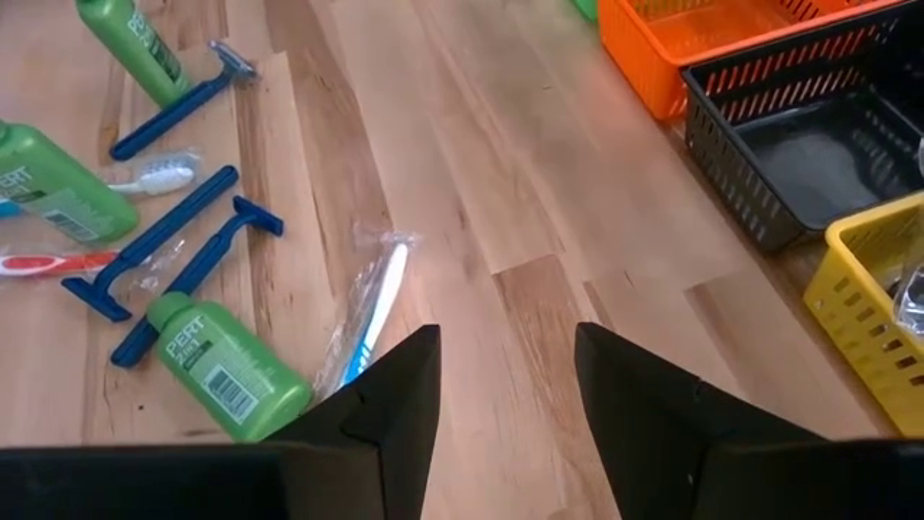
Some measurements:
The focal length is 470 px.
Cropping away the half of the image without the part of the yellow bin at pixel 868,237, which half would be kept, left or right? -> right
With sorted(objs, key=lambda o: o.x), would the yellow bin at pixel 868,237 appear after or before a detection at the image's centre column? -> after
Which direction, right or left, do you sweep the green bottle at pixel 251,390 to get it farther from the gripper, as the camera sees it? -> left
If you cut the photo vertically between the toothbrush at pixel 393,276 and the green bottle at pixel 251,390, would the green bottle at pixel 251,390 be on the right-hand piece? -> no
